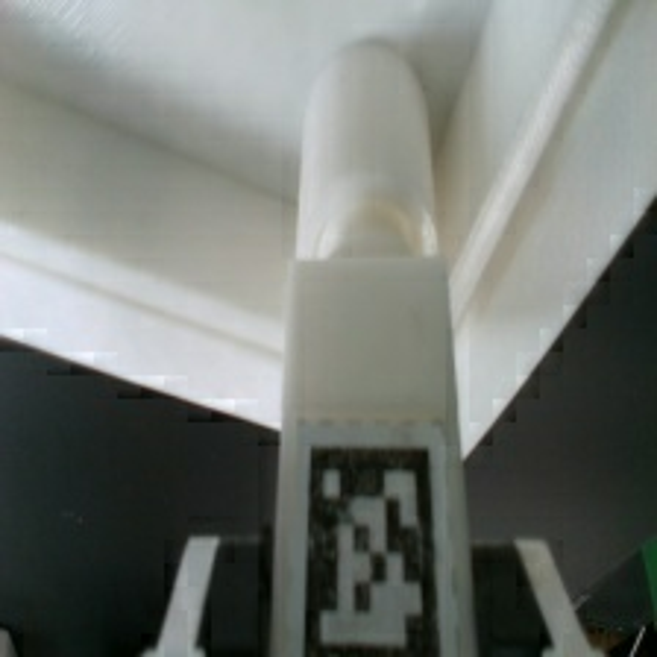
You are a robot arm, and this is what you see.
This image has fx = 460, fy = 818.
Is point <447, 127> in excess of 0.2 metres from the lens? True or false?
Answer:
False
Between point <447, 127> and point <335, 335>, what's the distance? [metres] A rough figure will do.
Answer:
That's roughly 0.06 metres.
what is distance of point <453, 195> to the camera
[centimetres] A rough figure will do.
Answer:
That's 11 centimetres.
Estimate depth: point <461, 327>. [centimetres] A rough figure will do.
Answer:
Close to 12 centimetres.
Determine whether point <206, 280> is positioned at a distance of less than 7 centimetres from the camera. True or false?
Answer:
False
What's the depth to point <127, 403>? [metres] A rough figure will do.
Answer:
0.19 metres or so.
